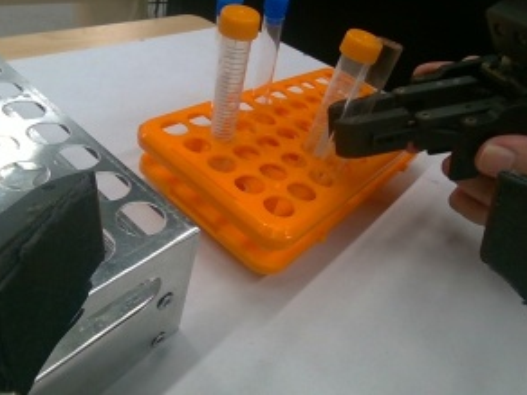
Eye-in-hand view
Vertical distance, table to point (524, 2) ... 17 cm
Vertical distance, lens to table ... 19 cm
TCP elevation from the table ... 12 cm
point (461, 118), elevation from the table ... 11 cm
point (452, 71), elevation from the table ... 12 cm
